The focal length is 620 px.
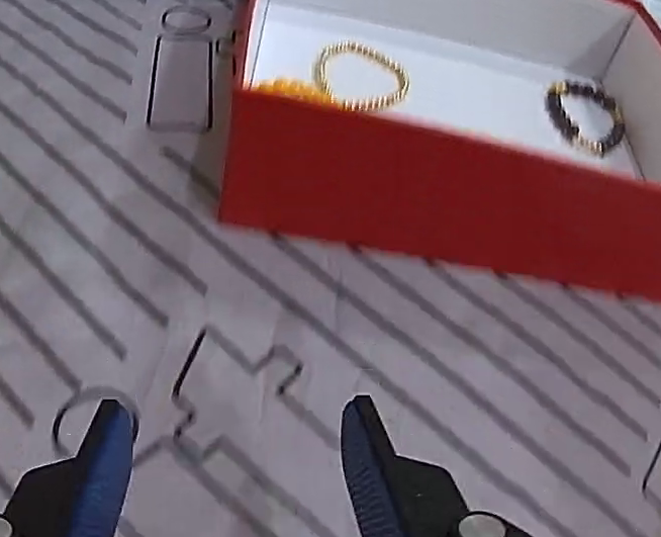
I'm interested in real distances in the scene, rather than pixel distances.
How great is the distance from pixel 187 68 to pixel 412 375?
18.2 centimetres

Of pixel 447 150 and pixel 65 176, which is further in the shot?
pixel 65 176

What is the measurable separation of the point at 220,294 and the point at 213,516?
0.257 ft

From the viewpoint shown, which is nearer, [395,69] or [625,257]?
[625,257]

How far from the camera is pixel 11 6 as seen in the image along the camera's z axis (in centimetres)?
29.3

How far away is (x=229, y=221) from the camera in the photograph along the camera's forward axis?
23.1cm

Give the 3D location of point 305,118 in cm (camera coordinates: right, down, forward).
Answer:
(-0.7, -4.7, 19.0)

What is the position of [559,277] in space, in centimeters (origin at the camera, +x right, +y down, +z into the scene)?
(9.7, 0.4, 25.0)

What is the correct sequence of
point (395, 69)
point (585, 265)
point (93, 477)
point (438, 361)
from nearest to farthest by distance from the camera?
point (93, 477), point (438, 361), point (585, 265), point (395, 69)

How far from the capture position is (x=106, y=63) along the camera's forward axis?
0.277 meters

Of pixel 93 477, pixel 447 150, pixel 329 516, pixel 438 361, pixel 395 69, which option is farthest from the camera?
pixel 395 69

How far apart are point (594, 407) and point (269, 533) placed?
13.2cm

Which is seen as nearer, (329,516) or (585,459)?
(329,516)

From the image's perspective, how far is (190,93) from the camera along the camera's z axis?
0.906ft

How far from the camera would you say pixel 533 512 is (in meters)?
0.190

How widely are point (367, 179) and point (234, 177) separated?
0.150 ft

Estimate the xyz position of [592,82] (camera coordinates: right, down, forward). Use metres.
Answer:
(0.176, -0.118, 0.371)

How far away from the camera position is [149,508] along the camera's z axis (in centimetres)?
16.4

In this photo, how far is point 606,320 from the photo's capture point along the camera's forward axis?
0.249 m

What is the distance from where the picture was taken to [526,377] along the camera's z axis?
0.222 meters

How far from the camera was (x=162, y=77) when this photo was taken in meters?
0.279

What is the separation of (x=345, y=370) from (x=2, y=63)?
0.722 feet

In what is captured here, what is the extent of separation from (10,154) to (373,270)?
15.5cm
